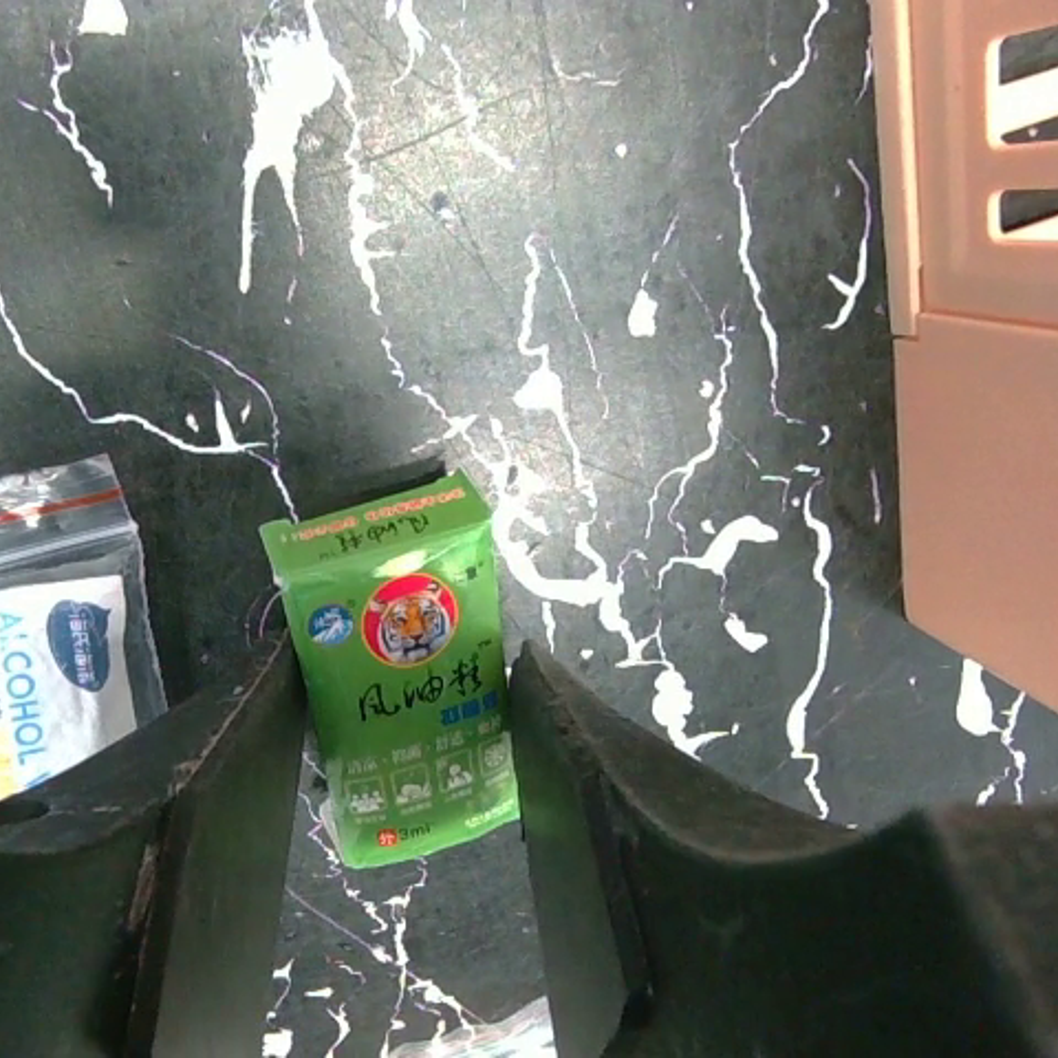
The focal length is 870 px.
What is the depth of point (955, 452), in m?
0.15
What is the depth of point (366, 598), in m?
0.13
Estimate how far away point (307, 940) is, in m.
0.17
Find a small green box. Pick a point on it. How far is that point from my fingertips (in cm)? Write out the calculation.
Where the fingertips would meet: at (405, 645), depth ≈ 14.9 cm
Small green box: at (384, 583), depth ≈ 12.8 cm
Forward = object depth - fingertip depth = 12.8 - 14.9 = -2.1 cm
Right of the fingertips ≈ -0.3 cm
Down from the fingertips ≈ -1.2 cm
Straight-line distance = √(forward² + right² + down²) = √((-2.1)² + (-0.3)² + (-1.2)²) = 2.4 cm
